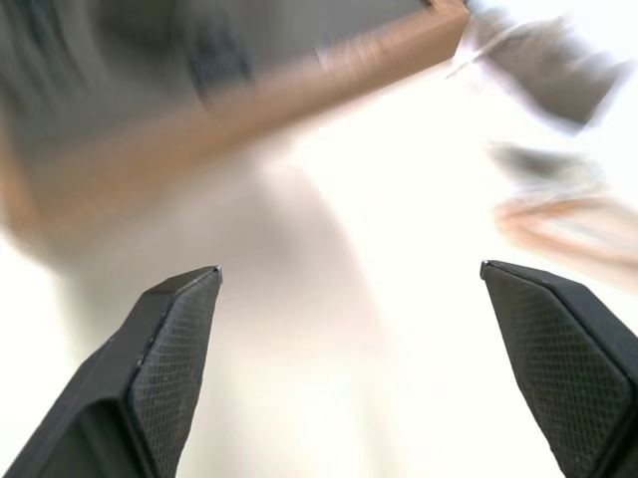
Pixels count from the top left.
Tell me: the spot at pixel (185, 349) or the spot at pixel (341, 259), which is nearer the camera? Use a full sentence.
Answer: Looking at the spot at pixel (185, 349) and the spot at pixel (341, 259), what sits nearer the lens is the spot at pixel (185, 349).
how much farther is the spot at pixel (210, 312) compared to the spot at pixel (177, 385)
Use a full sentence.
Answer: The depth of the spot at pixel (210, 312) exceeds that of the spot at pixel (177, 385) by 2.5 centimeters.
Tell me the distance from the viewpoint to the spot at pixel (179, 299). Use a full sentence.
Answer: From where the picture was taken, the spot at pixel (179, 299) is about 7.5 centimeters away.
From this vantage point, how far off is the spot at pixel (208, 336)? Use a full sentence.
Answer: From the lens, the spot at pixel (208, 336) is about 9.5 centimeters away.
What's the camera depth reading for the spot at pixel (556, 303)? Use a full sentence.
Answer: Measured from the camera, the spot at pixel (556, 303) is 7.1 centimeters away.
Between the spot at pixel (177, 385) and the spot at pixel (185, 349), what's the distance? Use a full sentence.
Answer: The distance of the spot at pixel (177, 385) from the spot at pixel (185, 349) is about 0.7 centimeters.
